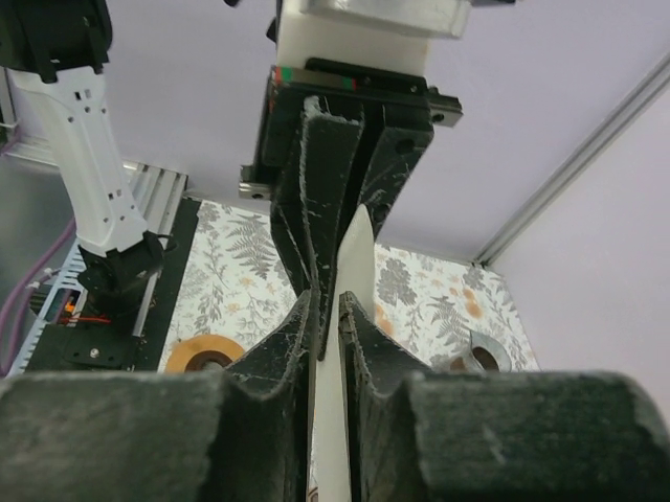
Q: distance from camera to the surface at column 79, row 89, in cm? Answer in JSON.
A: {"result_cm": 37.4}
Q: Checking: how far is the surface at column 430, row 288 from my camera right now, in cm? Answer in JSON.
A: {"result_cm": 86.0}
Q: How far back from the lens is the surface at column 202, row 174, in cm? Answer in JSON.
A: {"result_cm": 81.3}
